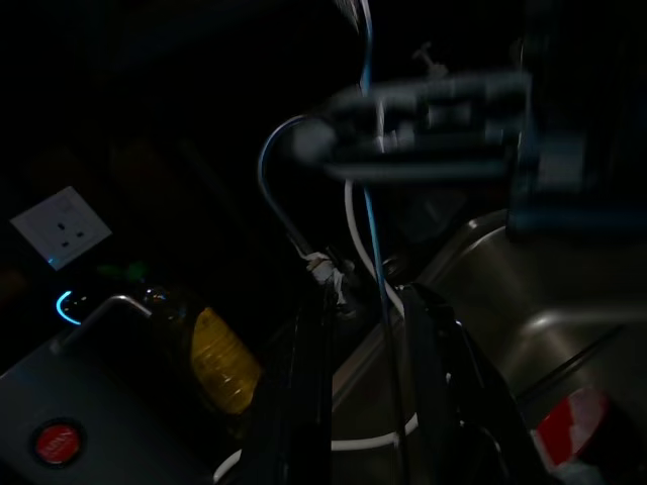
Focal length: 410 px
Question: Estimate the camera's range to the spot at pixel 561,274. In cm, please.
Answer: 60.3 cm

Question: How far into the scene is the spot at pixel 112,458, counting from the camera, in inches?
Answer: 15.3 in

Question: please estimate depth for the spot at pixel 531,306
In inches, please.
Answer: 25.1 in

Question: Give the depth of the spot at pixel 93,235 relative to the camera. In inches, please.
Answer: 20.4 in

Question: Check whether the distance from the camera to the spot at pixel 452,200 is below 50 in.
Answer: Yes

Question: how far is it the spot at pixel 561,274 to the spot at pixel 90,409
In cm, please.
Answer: 62.2 cm

